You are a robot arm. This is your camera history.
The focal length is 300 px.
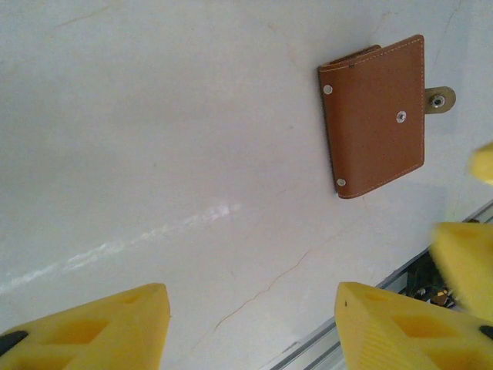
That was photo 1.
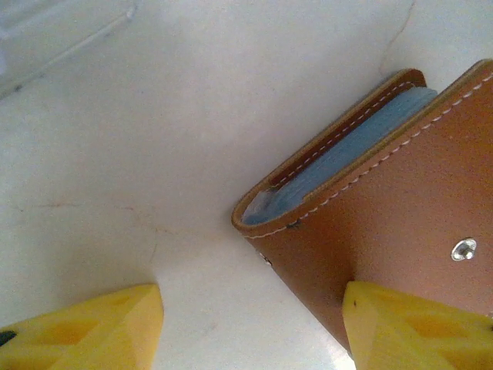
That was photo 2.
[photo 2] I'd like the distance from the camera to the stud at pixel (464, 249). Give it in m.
0.095 m
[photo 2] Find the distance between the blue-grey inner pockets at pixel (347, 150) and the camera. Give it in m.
0.085 m
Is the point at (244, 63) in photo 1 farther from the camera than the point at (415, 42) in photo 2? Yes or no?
Yes
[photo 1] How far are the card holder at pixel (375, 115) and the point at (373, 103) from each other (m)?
0.010 m
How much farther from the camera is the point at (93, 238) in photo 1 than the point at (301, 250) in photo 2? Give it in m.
0.065 m
